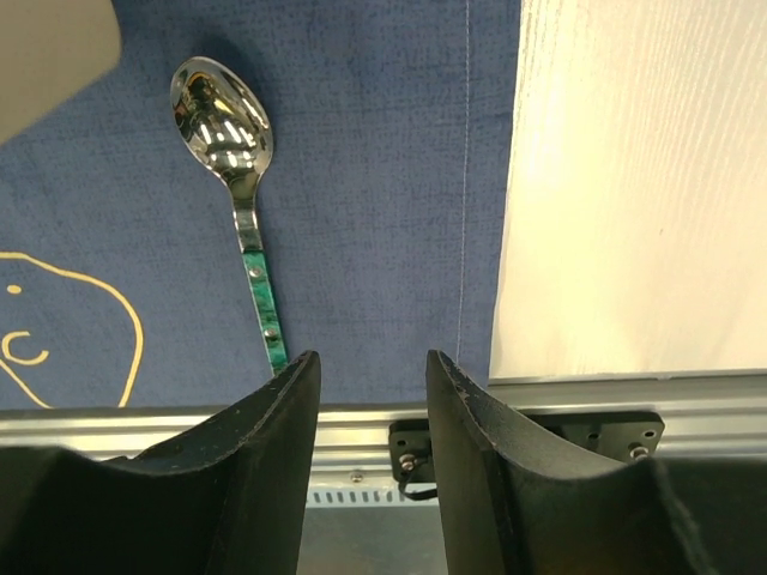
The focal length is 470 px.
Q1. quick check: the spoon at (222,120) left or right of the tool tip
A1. Going by the photo, left.

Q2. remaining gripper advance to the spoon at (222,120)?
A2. 4.0 in from the fingertips.

